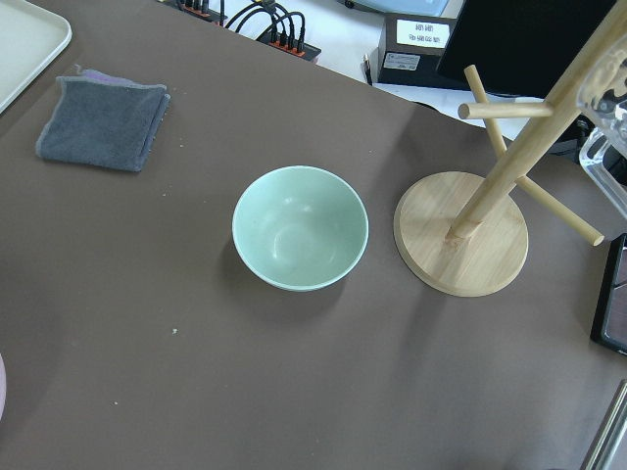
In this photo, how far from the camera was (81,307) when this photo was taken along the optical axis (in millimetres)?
459

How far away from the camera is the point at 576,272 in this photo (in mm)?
502

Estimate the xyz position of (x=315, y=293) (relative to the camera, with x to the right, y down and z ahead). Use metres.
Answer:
(0.001, 0.063, 0.477)

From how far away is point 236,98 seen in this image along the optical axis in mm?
576

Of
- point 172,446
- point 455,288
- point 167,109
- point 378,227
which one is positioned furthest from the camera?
point 167,109

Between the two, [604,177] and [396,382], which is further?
[396,382]

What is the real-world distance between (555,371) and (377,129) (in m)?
0.335

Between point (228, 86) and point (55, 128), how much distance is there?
211 millimetres

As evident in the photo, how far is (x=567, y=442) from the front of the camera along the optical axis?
43.1 centimetres

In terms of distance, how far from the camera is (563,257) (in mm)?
508

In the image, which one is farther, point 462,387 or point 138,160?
point 138,160

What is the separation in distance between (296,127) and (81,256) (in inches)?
11.21

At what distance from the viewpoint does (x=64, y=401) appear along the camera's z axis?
423 mm

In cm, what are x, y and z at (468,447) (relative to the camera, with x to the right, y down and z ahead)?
(14.5, 20.2, 42.5)

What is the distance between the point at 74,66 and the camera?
1.914ft

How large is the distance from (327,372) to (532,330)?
21.9cm

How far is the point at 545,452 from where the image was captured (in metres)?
0.426

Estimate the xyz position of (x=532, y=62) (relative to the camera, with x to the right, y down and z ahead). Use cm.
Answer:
(25.3, -19.9, 52.5)

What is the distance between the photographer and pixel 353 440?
423 mm

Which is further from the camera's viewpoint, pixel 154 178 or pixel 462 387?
pixel 154 178

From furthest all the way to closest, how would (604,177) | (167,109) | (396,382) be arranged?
1. (167,109)
2. (396,382)
3. (604,177)

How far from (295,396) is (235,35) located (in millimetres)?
472

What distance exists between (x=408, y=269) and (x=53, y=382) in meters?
0.370
